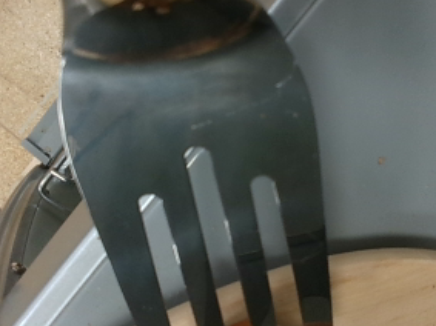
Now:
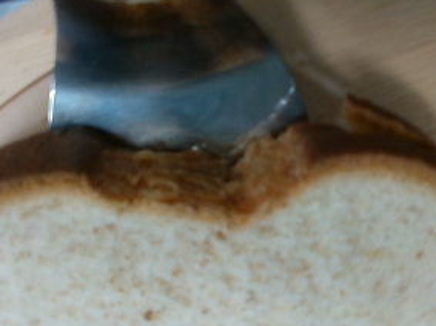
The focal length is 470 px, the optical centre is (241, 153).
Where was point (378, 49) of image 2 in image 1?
out of view
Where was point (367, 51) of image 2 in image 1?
out of view
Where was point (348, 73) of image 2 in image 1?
out of view
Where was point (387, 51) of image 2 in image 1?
out of view
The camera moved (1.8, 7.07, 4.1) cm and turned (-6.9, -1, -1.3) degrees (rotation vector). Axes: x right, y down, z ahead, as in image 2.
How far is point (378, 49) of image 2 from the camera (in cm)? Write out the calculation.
In image 1: out of view, so can't triangulate
Depth ≈ 11.7 cm
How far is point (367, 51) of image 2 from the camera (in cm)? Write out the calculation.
In image 1: out of view, so can't triangulate
Depth ≈ 11.7 cm
